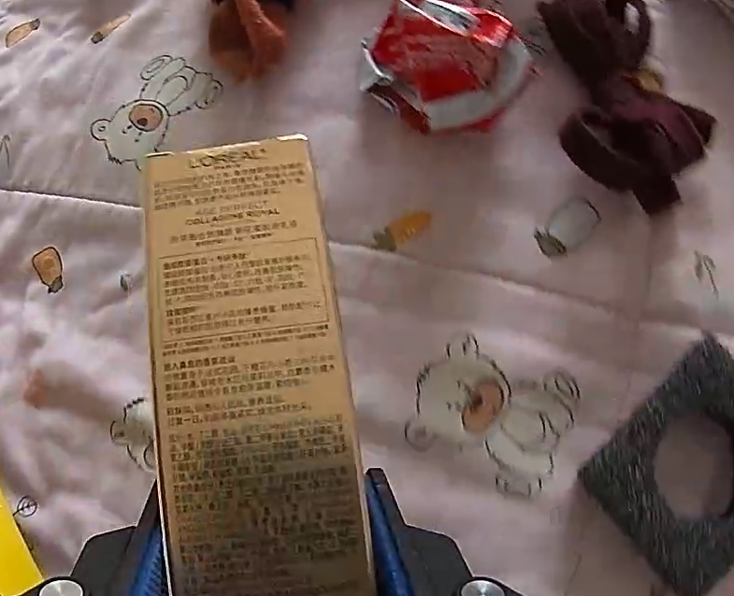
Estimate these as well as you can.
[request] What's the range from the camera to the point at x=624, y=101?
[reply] 18.9 cm.
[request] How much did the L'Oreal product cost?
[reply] I can't tell its price from the photo.
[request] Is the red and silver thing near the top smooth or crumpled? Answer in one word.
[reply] Crumpled
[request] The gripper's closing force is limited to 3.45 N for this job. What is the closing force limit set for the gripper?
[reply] The closing force limit is 3.45 N.
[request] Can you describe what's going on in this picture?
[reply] A gripper with black and blue jaws is at the bottom of the view, with a gold box covered in small print between its jaws. Beneath is a pale pink quilted fabric printed with cartoon bears, and around it lie a shiny red and silver crumpled item, a dark maroon bundle of fabric, something orange-brown and a grey piece with a round hole.
